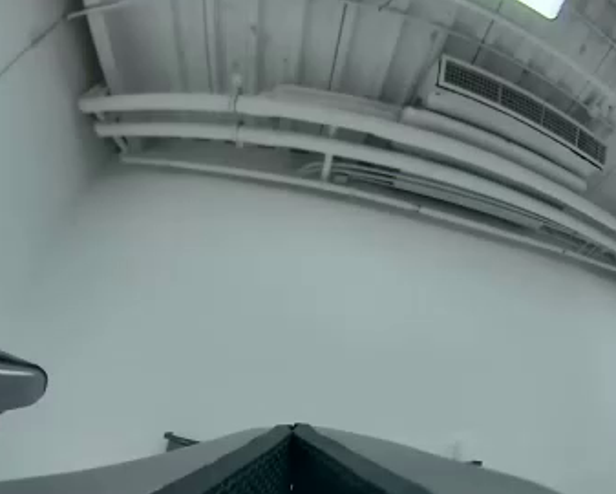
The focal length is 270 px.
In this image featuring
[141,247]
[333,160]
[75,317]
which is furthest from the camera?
[333,160]

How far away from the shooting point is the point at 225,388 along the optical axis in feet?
3.179

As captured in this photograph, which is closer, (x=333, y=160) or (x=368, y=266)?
(x=368, y=266)

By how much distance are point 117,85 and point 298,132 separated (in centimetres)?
117.4

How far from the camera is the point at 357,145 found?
5.022 ft

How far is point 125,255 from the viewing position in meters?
1.309

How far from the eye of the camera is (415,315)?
4.101 ft

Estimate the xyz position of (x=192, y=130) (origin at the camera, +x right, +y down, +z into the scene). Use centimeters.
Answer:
(-67.7, -71.4, 154.4)

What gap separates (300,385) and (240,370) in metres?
0.255

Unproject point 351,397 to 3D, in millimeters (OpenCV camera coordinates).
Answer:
(183, 598, 993)

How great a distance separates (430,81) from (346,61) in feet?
1.628

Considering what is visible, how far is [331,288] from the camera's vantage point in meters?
1.307

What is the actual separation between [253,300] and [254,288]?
0.069 m

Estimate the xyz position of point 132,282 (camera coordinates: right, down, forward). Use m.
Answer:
(-0.875, 0.158, 1.213)

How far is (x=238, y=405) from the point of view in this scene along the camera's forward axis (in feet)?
3.070

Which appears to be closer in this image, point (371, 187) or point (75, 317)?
point (75, 317)

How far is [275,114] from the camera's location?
4.705 feet

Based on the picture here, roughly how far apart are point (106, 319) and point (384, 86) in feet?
6.581

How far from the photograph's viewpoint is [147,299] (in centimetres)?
117.0

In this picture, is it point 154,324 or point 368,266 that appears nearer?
point 154,324

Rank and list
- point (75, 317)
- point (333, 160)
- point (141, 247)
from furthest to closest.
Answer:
point (333, 160) > point (141, 247) > point (75, 317)

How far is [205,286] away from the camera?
1.251 meters

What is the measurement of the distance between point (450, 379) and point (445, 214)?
100.4 centimetres
